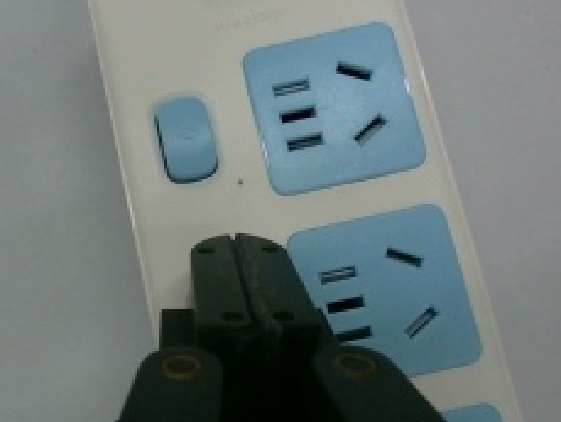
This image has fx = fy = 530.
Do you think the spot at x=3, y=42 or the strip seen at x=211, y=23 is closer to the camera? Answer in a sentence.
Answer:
The nearer to the camera, of the spot at x=3, y=42 and the strip seen at x=211, y=23, is the strip seen at x=211, y=23.
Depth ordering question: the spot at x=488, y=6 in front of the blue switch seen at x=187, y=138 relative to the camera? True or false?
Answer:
false
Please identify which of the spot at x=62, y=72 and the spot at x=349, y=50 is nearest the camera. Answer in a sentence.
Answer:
When the spot at x=62, y=72 and the spot at x=349, y=50 are compared by distance to the camera, the closer is the spot at x=349, y=50.
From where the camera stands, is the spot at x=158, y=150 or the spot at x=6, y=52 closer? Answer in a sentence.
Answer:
Of the spot at x=158, y=150 and the spot at x=6, y=52, the lower depth value goes to the spot at x=158, y=150.
